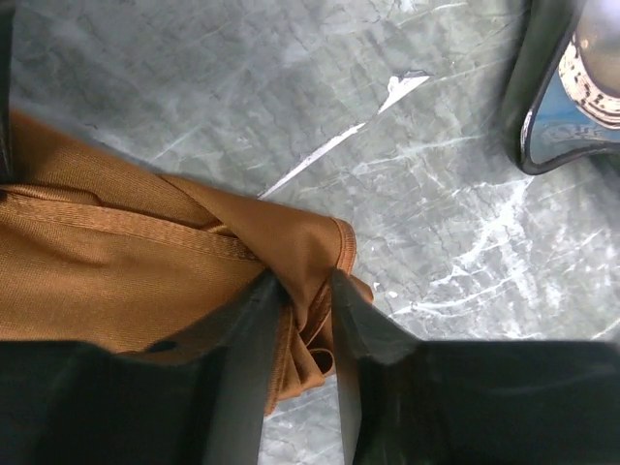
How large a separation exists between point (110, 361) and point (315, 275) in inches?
4.65

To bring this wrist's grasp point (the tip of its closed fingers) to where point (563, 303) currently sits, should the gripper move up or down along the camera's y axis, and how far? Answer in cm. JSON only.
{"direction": "down", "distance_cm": 2.7}

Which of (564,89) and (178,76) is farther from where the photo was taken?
(564,89)

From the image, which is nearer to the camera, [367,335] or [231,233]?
[367,335]

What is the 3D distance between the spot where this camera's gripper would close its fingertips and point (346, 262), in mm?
23

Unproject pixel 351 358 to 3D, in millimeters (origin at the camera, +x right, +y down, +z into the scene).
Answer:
(6, 24, 72)

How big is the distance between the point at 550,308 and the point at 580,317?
3.0 centimetres

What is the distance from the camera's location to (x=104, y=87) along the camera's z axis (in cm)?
12.9

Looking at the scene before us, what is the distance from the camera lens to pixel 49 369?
0.033 m

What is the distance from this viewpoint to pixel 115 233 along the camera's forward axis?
0.133m

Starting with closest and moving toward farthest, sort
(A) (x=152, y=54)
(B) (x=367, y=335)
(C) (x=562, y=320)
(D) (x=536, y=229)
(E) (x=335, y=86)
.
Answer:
(B) (x=367, y=335)
(A) (x=152, y=54)
(E) (x=335, y=86)
(D) (x=536, y=229)
(C) (x=562, y=320)

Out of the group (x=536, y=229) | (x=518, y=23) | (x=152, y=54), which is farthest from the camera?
(x=536, y=229)

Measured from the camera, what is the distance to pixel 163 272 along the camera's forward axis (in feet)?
0.464

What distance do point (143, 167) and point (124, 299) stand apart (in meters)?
0.049

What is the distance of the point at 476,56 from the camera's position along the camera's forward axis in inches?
6.78

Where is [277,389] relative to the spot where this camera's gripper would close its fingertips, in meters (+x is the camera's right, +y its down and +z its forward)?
(-0.011, 0.048, 0.009)

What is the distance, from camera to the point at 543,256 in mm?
217

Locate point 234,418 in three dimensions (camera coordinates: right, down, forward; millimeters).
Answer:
(-17, 39, 79)

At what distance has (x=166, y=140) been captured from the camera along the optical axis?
0.139 meters

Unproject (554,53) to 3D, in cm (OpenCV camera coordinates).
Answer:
(8.8, -6.6, 14.0)

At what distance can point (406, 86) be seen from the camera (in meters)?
0.165

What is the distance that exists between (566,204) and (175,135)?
208 millimetres

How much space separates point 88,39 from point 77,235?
0.065 meters

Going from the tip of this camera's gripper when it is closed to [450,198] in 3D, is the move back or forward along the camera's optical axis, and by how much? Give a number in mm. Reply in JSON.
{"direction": "forward", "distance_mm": 37}

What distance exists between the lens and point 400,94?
6.49 inches

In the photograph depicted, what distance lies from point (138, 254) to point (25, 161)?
4.5cm
